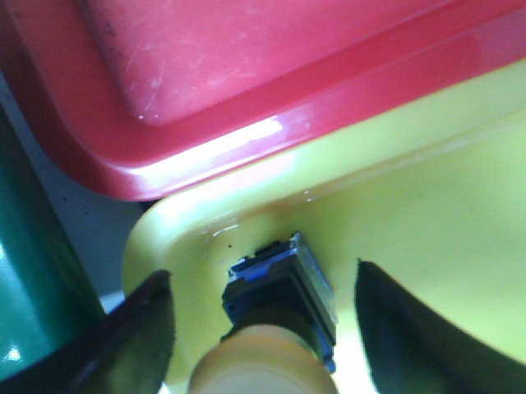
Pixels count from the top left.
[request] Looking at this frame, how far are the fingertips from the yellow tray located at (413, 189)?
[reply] 6.9 centimeters
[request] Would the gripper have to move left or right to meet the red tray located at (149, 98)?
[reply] left
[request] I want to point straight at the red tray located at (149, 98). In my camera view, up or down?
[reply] up
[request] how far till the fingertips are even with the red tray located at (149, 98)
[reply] 5.6 centimeters
